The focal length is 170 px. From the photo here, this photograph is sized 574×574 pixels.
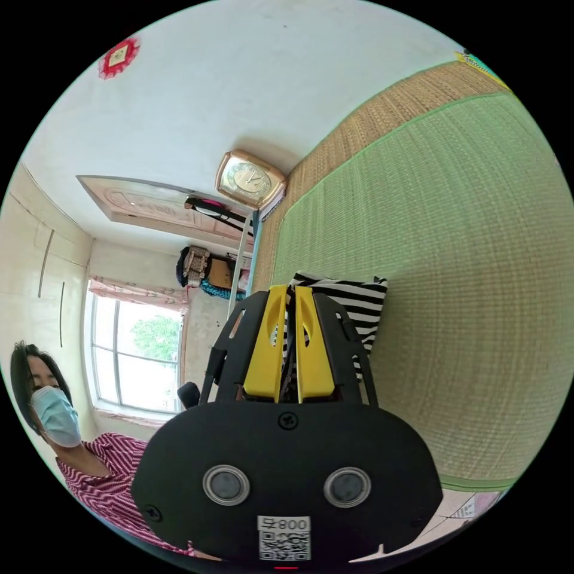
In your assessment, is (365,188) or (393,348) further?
(365,188)

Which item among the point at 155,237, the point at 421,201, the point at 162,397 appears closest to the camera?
the point at 421,201

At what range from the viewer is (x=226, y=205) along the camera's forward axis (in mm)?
1428

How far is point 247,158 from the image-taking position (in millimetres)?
822

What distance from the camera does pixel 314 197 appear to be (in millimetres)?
697

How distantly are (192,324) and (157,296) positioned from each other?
97.1cm

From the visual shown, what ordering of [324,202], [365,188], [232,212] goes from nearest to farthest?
[365,188], [324,202], [232,212]

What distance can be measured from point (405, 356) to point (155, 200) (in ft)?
7.632

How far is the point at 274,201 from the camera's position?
3.564 feet

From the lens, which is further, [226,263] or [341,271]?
[226,263]

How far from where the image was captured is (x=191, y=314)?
10.887 feet

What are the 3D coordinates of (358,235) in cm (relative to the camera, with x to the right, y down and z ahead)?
(21.3, -17.0, 46.5)

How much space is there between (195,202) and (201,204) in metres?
0.066

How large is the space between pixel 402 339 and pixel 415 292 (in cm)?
10.4

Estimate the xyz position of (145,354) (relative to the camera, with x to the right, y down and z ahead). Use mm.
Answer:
(-3341, 1482, 2910)

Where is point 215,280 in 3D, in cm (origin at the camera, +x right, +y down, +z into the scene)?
(-132.1, -20.5, 287.7)

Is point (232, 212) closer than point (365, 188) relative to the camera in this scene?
No

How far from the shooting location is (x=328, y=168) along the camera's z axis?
630 mm

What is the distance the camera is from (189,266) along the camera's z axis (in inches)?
97.25

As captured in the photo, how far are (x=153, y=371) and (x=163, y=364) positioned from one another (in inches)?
14.11

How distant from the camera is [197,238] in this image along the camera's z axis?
91.04 inches

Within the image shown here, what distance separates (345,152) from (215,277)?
2837mm

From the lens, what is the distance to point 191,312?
130.89 inches
